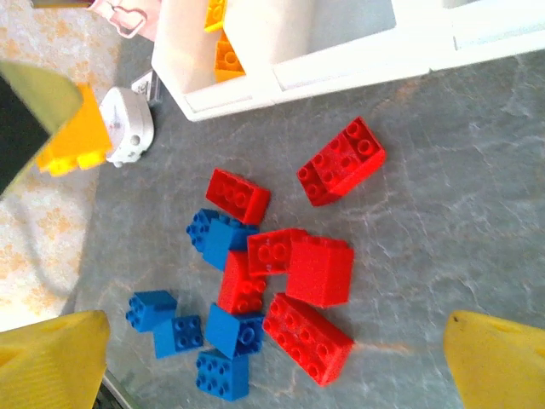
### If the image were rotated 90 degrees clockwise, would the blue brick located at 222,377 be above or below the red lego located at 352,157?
Above

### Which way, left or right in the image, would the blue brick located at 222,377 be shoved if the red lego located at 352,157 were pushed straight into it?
Left

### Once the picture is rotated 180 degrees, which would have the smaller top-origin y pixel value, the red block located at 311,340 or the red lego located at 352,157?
The red block

